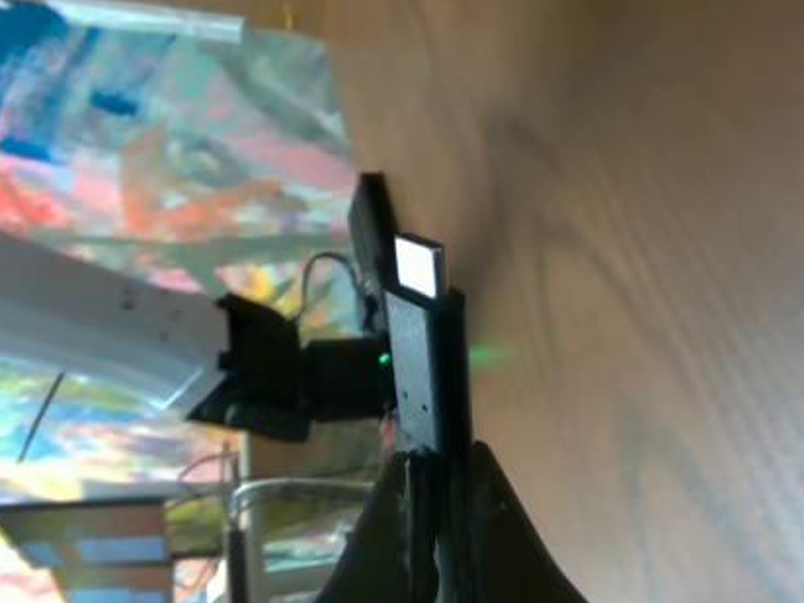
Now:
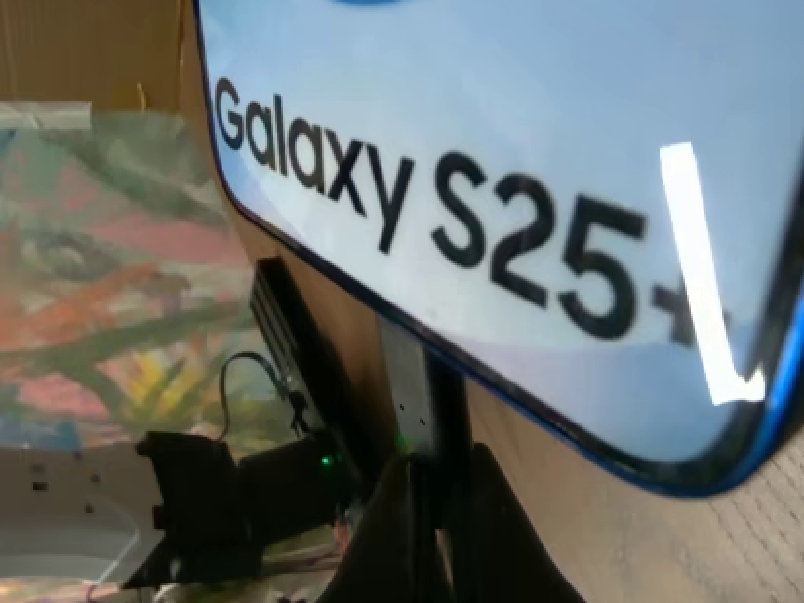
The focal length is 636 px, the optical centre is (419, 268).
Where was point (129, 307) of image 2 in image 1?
[251, 219]
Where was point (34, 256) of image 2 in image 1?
[176, 156]
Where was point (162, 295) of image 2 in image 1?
[282, 214]
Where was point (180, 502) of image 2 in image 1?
[245, 355]
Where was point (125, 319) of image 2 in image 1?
[246, 230]
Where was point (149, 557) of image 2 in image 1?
[210, 394]
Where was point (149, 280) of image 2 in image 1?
[272, 196]
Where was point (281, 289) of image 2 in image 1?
[377, 202]
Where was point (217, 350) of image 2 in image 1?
[323, 276]
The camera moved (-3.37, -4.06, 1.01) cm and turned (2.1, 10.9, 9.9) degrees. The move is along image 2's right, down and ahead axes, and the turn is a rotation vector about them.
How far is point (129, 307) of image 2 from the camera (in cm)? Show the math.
In image 1: (251, 219)
Lens distortion: small
Without the rotation = (251, 219) rotated by (-2.1, -10.9, -9.9) degrees = (109, 282)
Parallax in y = 282 - 307 = -25 px
Pixels from centre = 282 - 268 = 14 px
Depth = (focal length × move down - pixels from centre × move ahead) / parallax = (636 × (-4.06) - 14 × 1.01) / (-25) = (-2582.16 - 14.14) / (-25) = -2596.3 / (-25) = 103.9 cm
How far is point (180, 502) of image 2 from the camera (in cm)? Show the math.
In image 1: (245, 355)
Lens distortion: small
Without the rotation = (245, 355) rotated by (-2.1, -10.9, -9.9) degrees = (127, 428)
Parallax in y = 428 - 502 = -74 px
Pixels from centre = 428 - 268 = 160 px
Depth = (focal length × move down - pixels from centre × move ahead) / parallax = (636 × (-4.06) - 160 × 1.01) / (-74) = (-2582.16 - 161.6) / (-74) = -2743.76 / (-74) = 37.1 cm
